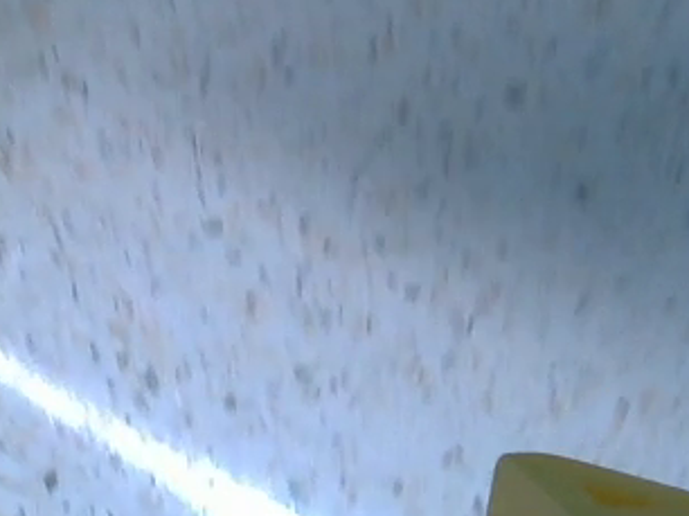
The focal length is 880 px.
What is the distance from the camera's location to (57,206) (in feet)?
0.655

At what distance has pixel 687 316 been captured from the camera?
19.0 cm

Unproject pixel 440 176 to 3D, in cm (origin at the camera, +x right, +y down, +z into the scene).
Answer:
(2.0, -1.7, 19.2)

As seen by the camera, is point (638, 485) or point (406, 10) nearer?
point (638, 485)

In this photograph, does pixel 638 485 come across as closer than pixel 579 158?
Yes

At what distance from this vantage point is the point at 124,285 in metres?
0.200

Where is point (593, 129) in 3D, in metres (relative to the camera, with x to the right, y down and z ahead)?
(0.050, -0.027, 0.188)

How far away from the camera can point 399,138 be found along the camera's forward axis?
192 millimetres

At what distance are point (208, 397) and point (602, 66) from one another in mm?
110

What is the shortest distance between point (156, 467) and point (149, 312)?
1.41 inches

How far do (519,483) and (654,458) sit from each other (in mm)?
113

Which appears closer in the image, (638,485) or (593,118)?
(638,485)

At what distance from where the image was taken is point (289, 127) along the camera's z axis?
193mm

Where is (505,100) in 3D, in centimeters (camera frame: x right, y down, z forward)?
(3.3, -3.3, 18.9)

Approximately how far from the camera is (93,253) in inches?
7.87

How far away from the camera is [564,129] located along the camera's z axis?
0.189m

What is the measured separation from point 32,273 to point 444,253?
0.095 m

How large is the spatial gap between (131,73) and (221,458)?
90 mm

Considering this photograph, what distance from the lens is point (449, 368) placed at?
0.196 metres

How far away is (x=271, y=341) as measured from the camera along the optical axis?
0.198 metres
